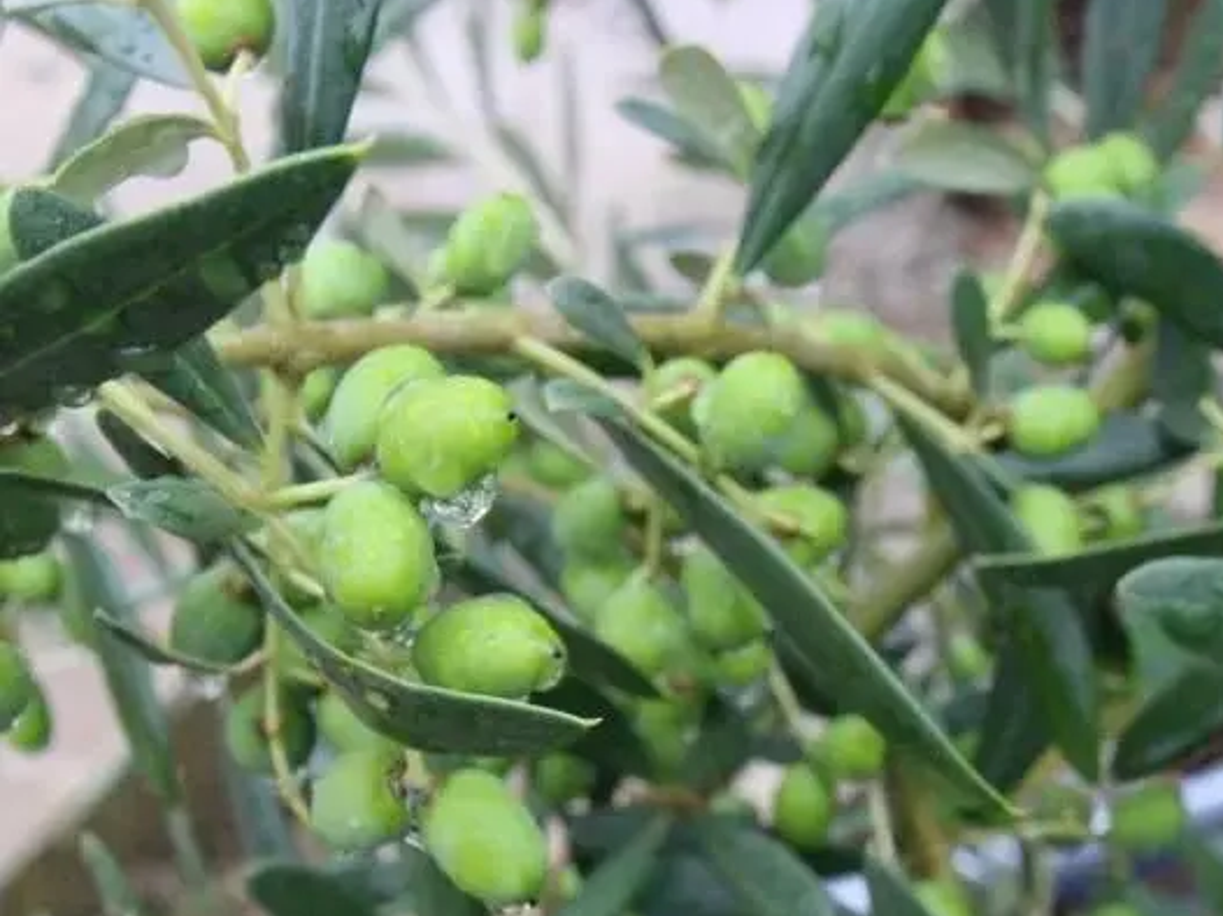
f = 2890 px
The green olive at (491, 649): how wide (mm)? 12
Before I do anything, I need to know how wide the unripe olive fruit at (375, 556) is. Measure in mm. 17
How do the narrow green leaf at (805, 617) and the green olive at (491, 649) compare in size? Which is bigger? narrow green leaf
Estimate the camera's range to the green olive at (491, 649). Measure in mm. 334
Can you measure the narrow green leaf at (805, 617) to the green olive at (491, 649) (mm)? 65
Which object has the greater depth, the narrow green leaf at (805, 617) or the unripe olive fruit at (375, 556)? narrow green leaf
